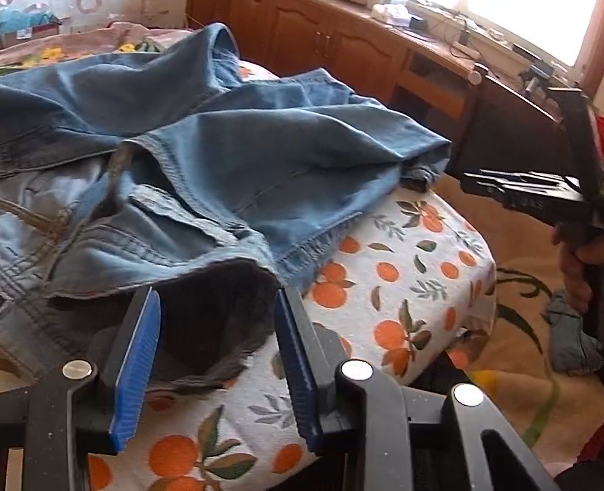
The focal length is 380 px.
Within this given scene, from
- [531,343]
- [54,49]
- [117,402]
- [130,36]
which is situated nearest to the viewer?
[117,402]

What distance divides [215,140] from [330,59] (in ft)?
4.61

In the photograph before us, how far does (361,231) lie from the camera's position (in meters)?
0.33

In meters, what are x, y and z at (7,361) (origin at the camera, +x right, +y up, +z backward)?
(-0.157, -0.071, -0.158)

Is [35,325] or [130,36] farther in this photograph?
[130,36]

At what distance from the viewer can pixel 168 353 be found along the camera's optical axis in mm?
193

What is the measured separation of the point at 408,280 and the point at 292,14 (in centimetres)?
160.3

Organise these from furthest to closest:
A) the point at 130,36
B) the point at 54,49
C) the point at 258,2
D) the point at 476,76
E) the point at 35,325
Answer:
1. the point at 258,2
2. the point at 130,36
3. the point at 54,49
4. the point at 476,76
5. the point at 35,325

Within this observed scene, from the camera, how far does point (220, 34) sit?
0.38 metres

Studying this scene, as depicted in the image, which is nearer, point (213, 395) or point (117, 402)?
point (117, 402)

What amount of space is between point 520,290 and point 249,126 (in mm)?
606

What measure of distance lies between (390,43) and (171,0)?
1385 millimetres

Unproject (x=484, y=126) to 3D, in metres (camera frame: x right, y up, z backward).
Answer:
(0.426, 0.250, -0.765)

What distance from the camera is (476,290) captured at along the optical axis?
0.34 meters

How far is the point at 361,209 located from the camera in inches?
12.23

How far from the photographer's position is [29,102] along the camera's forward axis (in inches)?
9.41

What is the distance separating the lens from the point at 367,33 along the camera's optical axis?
4.340ft

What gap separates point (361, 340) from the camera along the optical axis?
25.3cm

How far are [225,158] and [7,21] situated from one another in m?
1.88

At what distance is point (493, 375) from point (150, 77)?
588mm

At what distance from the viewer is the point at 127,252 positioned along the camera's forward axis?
0.532 ft

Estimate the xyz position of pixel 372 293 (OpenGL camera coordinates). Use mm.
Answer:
(54, -37, -285)

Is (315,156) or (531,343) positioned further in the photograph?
(531,343)
